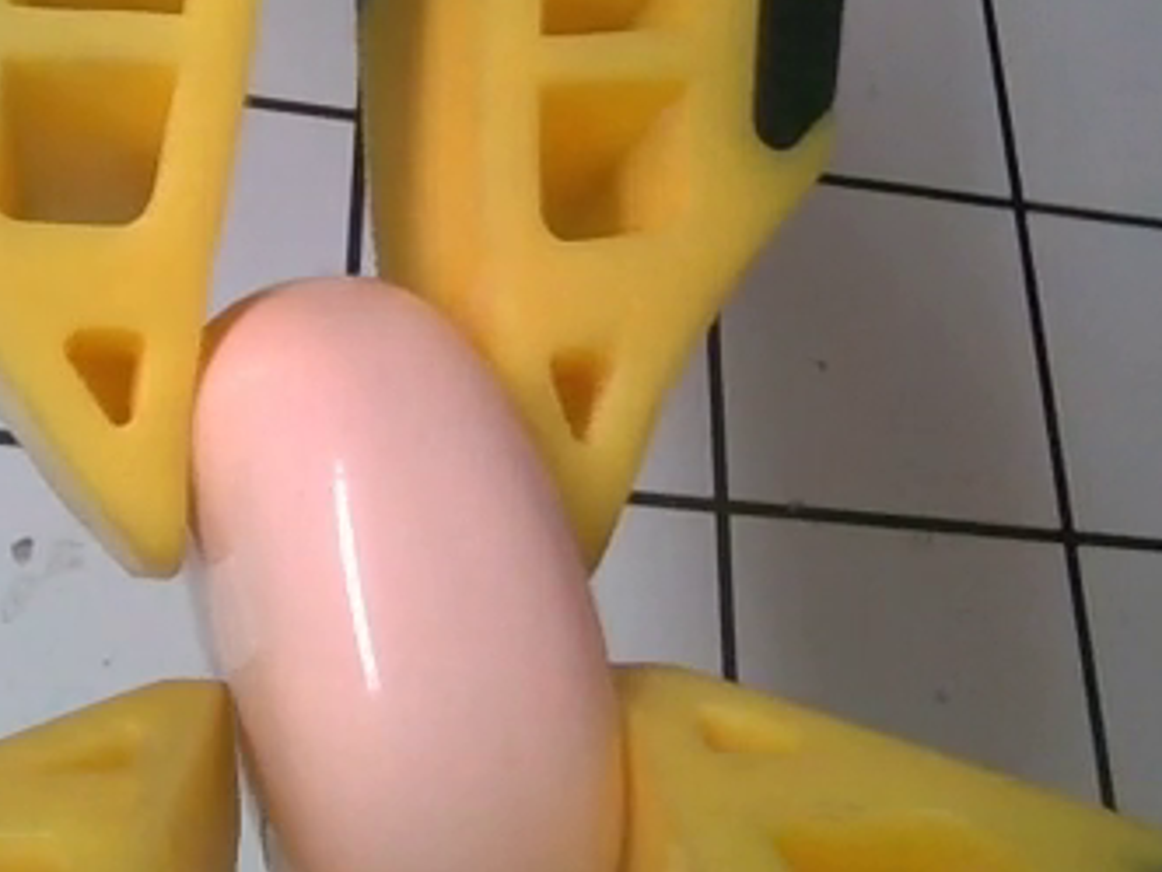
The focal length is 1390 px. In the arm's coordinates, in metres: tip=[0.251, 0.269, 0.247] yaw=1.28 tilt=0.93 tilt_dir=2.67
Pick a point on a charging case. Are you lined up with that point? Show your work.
Charging case: at (404, 681)
Where the gripper would land if lowered vertically: (411, 745)
Offset right in the picture: about -0.006 m
Offset up in the picture: about 0.001 m
Picture right, in the arm's axes = (cos(yaw), sin(yaw)) = (cos(1.28), sin(1.28)) = (0.287, 0.958)
Picture up, in the arm's axes = (-sin(yaw), cos(yaw)) = (-0.958, 0.287)
Move = offset right * picture right + offset up * picture up = -0.006 * (0.287, 0.958) + 0.001 * (-0.958, 0.287) = (-0.003, -0.005) m
Target = tip + move = (0.251, 0.269) + (-0.003, -0.005) = (0.248, 0.264) m
Distance to move = sqrt((-0.003)^2 + (-0.005)^2) = 0.006 m
Lined up (within 0.02 m)? 0.006 < 0.02, so yes
